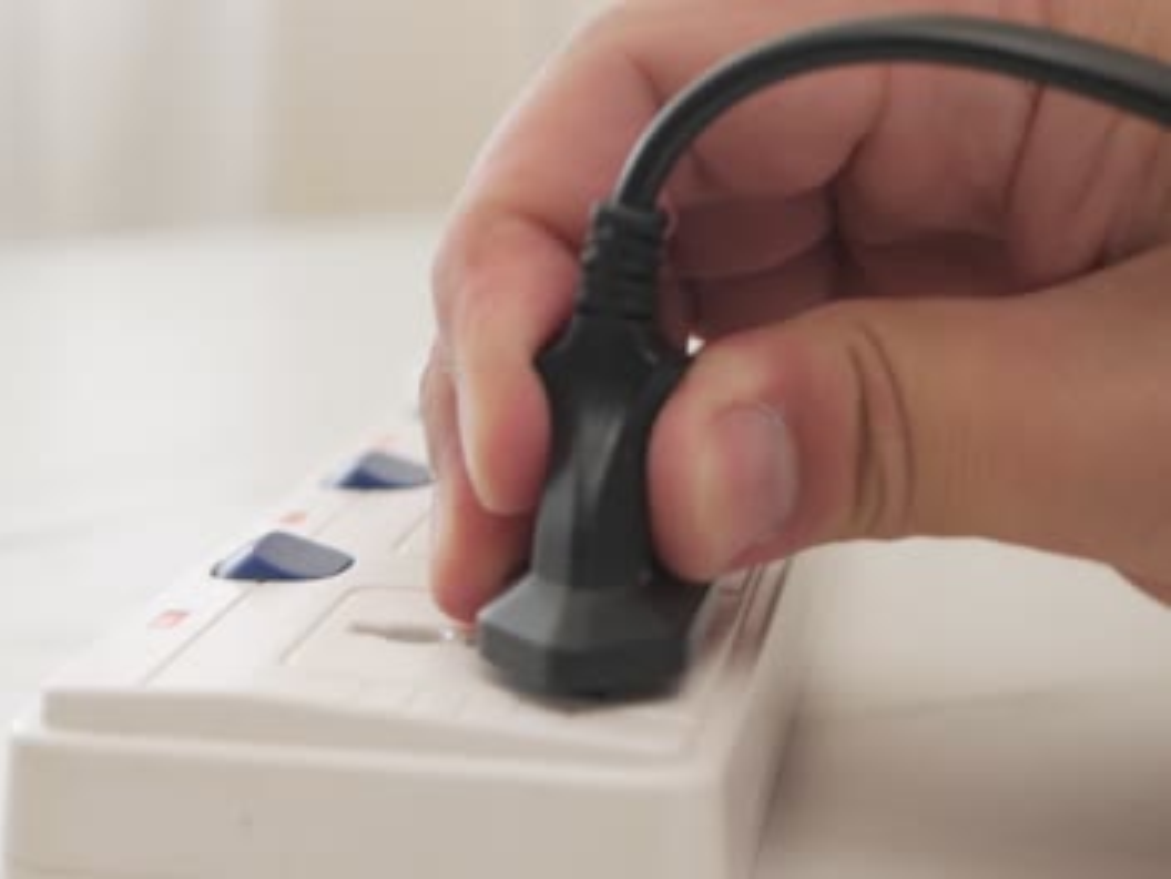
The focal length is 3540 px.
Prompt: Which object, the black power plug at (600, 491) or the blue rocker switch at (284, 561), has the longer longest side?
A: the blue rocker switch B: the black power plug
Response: B: the black power plug

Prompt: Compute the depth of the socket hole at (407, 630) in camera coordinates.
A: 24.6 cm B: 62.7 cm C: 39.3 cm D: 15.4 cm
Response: C: 39.3 cm

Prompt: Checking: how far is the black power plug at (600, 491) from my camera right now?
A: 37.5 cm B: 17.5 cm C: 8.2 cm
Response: A: 37.5 cm

